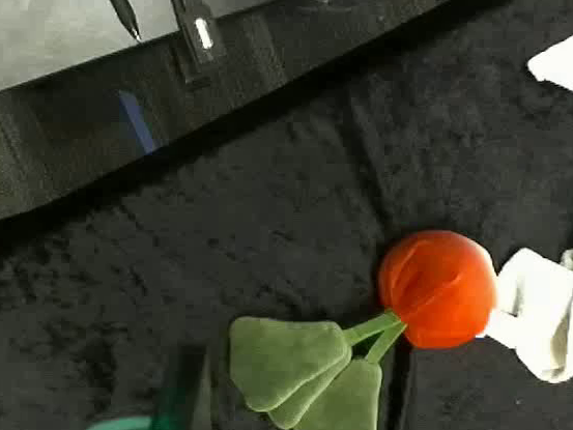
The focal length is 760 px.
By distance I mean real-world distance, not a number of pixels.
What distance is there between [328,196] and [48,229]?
19.7 cm

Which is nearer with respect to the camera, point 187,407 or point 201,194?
point 187,407

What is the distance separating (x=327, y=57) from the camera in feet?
5.03

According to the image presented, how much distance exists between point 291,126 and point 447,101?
0.376 feet

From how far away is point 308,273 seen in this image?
0.55 m

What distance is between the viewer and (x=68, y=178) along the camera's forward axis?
1466 millimetres

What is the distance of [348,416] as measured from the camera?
55.5cm

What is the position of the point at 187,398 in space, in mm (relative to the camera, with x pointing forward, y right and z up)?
(131, -17, -32)

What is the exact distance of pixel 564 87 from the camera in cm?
56.9

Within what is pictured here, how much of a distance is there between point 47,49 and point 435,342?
337mm

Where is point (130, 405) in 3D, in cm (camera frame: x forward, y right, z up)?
(53.7, -11.3, -13.8)

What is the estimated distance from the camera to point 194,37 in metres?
0.51

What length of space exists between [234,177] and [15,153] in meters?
1.03

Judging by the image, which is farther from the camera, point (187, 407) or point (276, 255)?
point (276, 255)

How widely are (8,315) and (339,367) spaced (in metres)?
0.23

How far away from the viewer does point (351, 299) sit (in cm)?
55.8

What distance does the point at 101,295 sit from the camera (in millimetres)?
525

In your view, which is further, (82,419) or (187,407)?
(82,419)

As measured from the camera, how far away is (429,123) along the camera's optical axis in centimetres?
55.4

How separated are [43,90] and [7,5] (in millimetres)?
966

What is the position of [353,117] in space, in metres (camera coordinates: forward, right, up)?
(0.544, 0.047, 0.068)
